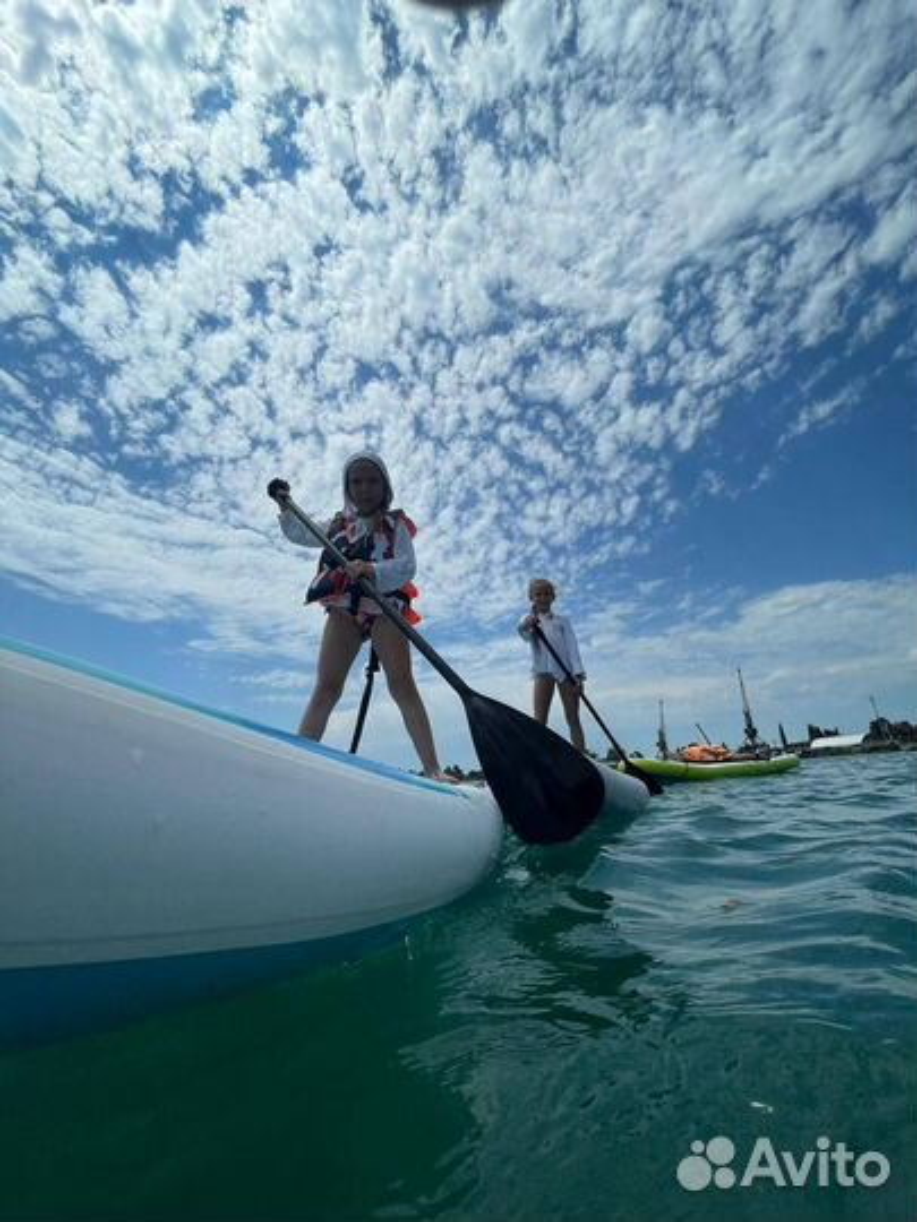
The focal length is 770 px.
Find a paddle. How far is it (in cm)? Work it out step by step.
Position in the image: (501, 738)
Edge pixels: (275, 485), (583, 829)
Apparent span = sqrt((583 - 275)**2 + (829 - 485)**2) = 462 px
True span ~ 148.1 cm
Depth = focal length * true span / apparent span = 770 * 148.1 / 462 = 246.8 cm
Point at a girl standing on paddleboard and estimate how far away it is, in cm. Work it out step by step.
Position in the image: (358, 614)
Edge pixels: (349, 458), (426, 775)
Apparent span = sqrt((426 - 349)**2 + (775 - 458)**2) = 326 px
True span ~ 118.3 cm
Depth = focal length * true span / apparent span = 770 * 118.3 / 326 = 279.4 cm
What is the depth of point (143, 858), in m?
1.201
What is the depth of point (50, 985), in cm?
119.5
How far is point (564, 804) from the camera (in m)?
2.445
